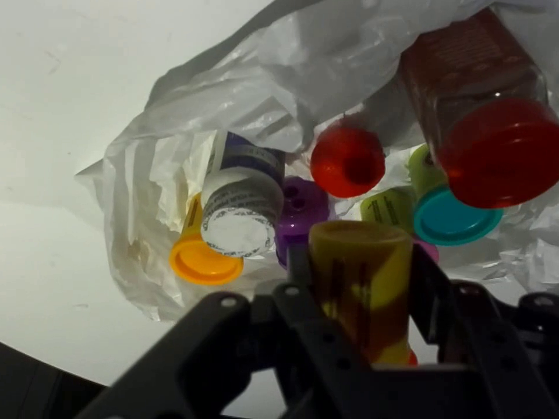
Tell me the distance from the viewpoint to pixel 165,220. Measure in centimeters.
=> 31.4 cm
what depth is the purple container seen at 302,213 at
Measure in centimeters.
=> 27.8 cm
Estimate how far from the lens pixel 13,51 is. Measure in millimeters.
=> 242 mm
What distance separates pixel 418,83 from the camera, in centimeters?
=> 19.5 cm
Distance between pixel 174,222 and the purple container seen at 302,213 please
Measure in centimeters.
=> 10.0 cm
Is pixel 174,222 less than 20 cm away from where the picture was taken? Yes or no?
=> no
